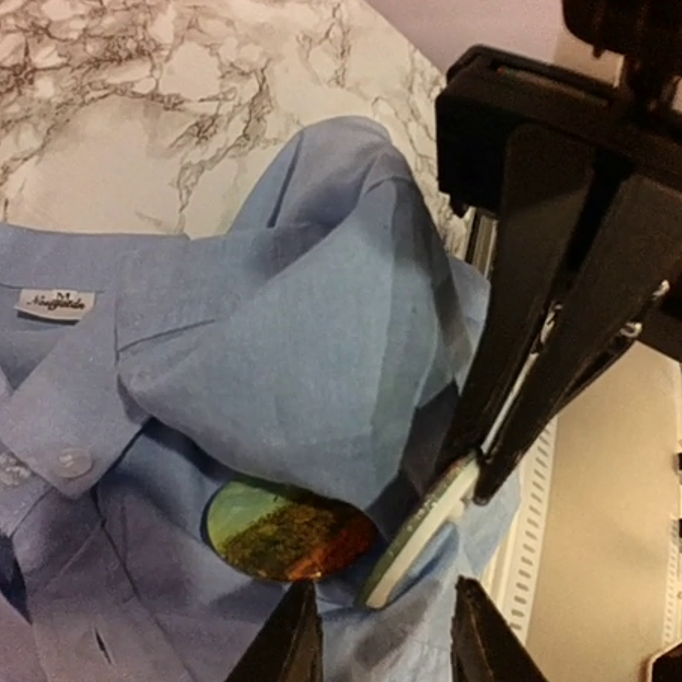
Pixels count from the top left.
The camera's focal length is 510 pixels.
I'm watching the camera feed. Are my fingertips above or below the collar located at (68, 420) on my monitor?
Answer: Below.
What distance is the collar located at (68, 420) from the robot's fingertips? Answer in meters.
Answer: Roughly 0.128 m.
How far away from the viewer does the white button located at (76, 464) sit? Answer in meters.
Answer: Roughly 0.149 m.
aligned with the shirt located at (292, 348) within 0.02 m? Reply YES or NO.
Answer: NO.
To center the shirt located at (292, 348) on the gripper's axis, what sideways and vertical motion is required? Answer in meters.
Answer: 0.020 m left / 0.039 m up.
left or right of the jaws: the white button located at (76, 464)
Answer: Left.
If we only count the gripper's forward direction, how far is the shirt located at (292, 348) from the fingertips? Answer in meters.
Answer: Roughly 0.036 m.
